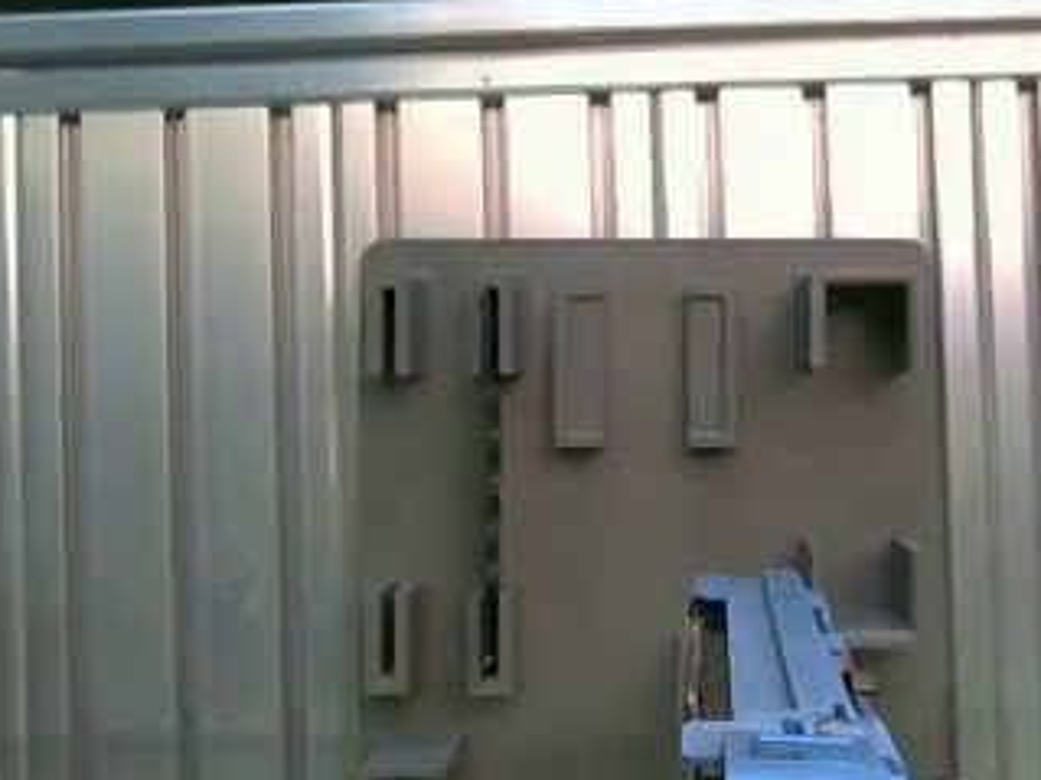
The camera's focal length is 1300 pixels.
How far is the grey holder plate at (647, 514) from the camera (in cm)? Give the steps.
Physical size ≈ 21.4 cm
Opposite edges: (353, 550), (946, 531)
Apparent size = √((946 − 353)² + (550 − 531)²) = 593 px
Distance = focal length × physical size ÷ apparent size = 1300 × 21.4 ÷ 593 = 46.9 cm
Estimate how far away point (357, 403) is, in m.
0.473
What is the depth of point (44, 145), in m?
0.476
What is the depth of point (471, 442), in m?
0.465
